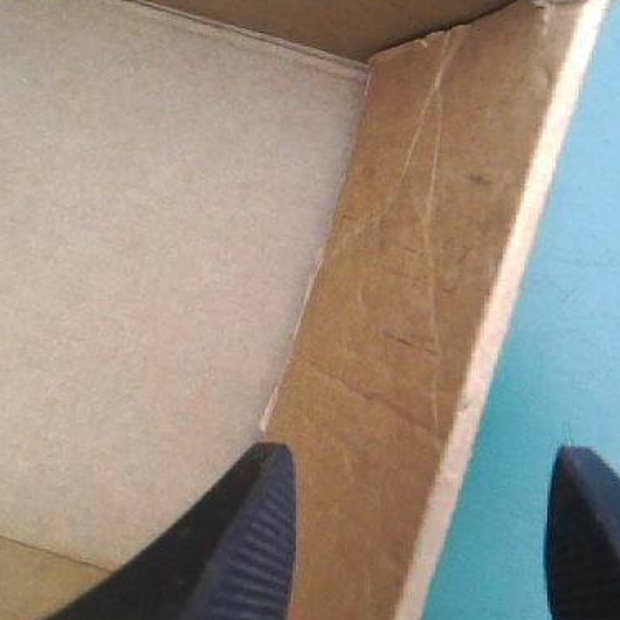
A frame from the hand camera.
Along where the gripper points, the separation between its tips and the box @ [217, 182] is 15.0 cm.
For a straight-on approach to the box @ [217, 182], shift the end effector 6.3 cm to the left and 1.4 cm up.
